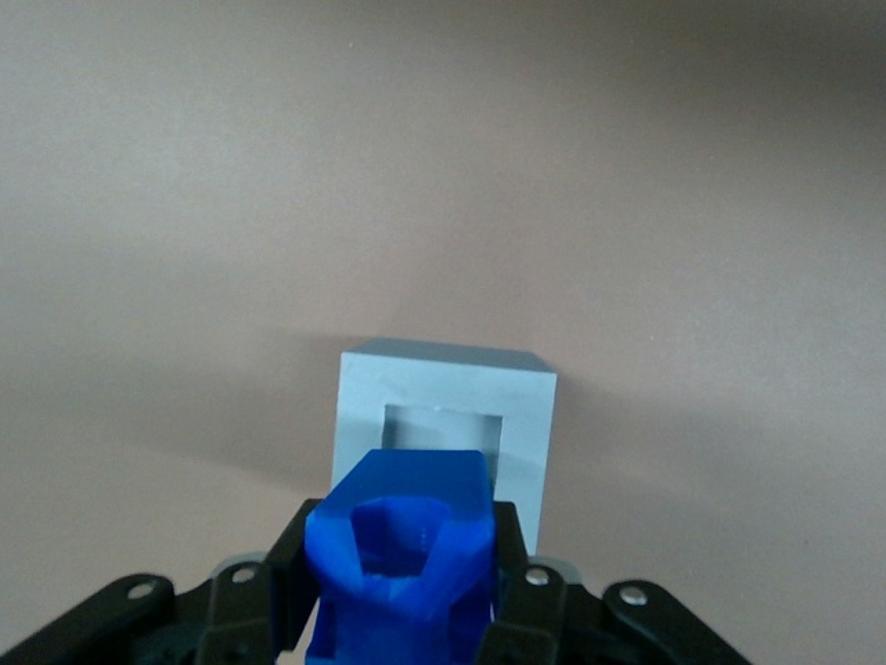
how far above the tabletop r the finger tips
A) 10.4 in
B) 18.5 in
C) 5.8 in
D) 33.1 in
C) 5.8 in
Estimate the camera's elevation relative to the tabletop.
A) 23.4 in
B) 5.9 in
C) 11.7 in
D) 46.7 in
C) 11.7 in
